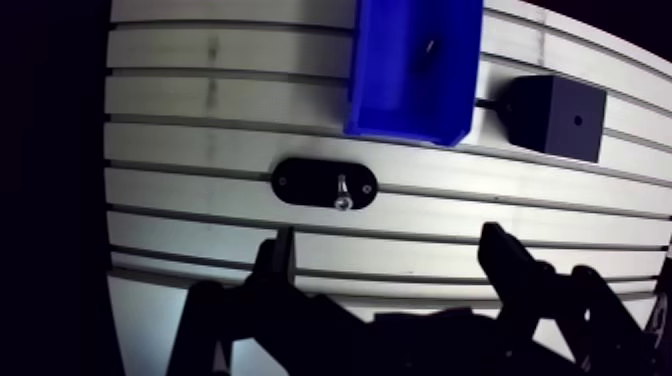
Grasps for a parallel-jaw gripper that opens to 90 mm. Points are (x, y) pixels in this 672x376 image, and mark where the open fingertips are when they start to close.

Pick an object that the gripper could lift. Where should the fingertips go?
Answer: [[548, 159], [559, 73]]

